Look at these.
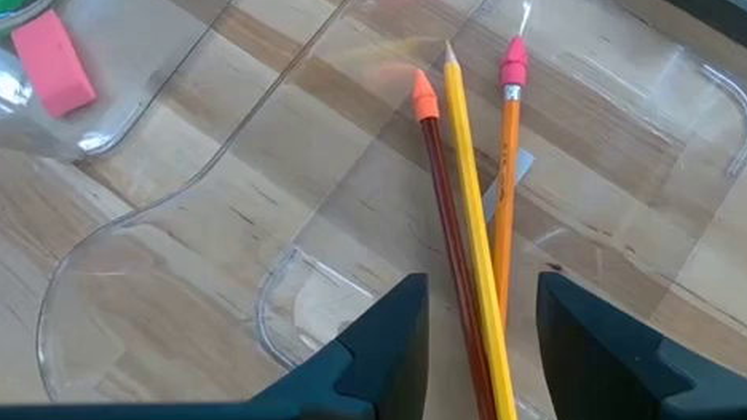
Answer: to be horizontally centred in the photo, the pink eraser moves right.
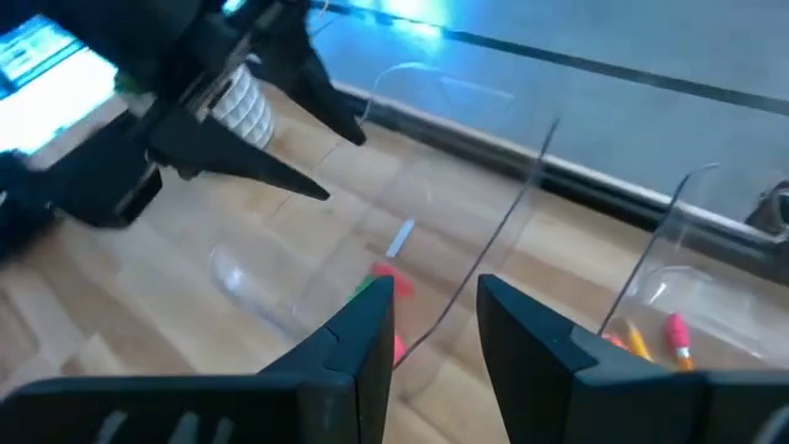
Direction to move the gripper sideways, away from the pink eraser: left.
